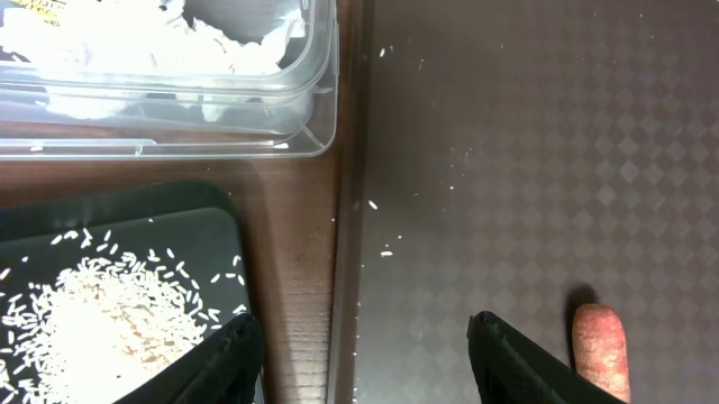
**What's the left-right separation from the fingertips to the black tray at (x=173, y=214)? (Unit: millimetres) Format: JSON Count right as positive.**
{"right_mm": -111}

**How far forward must the end effector still travel before its fingertips come level with the black tray? (Unit: millimetres) Format: JSON**
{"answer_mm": 119}

